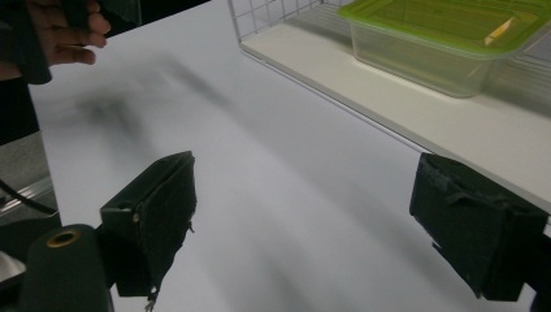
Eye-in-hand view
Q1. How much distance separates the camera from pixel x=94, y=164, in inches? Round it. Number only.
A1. 11

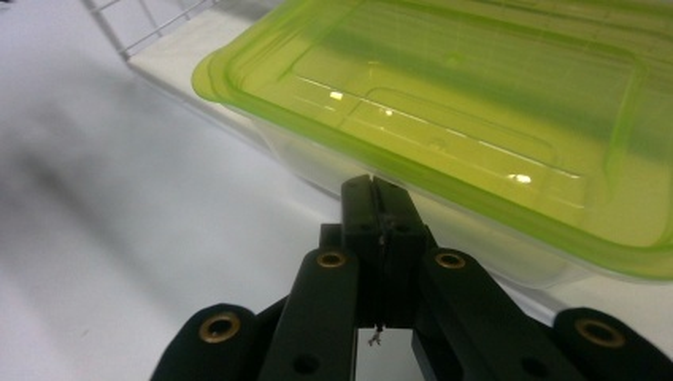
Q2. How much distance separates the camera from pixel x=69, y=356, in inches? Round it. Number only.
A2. 5

